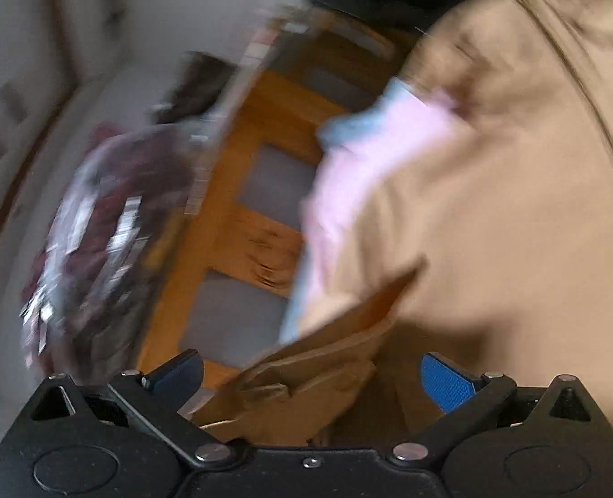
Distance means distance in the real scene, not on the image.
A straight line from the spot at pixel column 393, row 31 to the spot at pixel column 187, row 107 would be 54.1 centimetres long.
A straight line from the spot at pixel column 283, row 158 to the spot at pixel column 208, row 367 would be 40.8 centimetres long.
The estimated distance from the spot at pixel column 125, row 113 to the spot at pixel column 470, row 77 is 342.8 centimetres.
